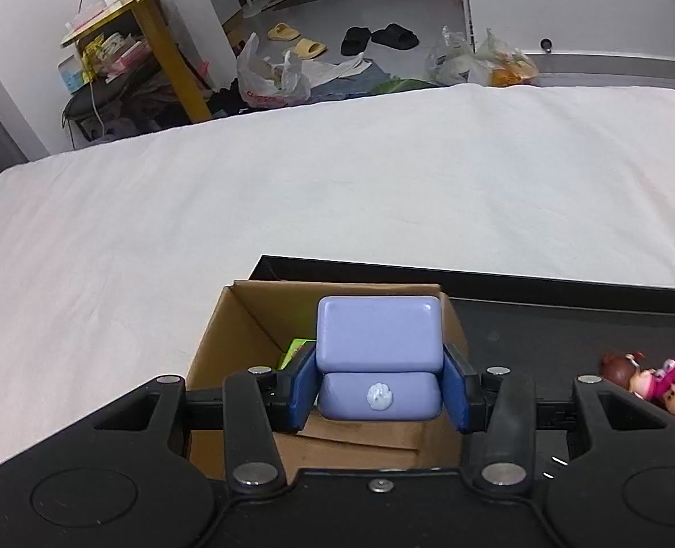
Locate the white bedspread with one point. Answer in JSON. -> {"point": [311, 194]}
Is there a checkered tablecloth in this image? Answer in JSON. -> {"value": false}
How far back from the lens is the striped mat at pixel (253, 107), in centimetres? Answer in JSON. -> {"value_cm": null}
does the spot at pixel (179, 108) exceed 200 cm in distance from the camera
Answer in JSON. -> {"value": false}
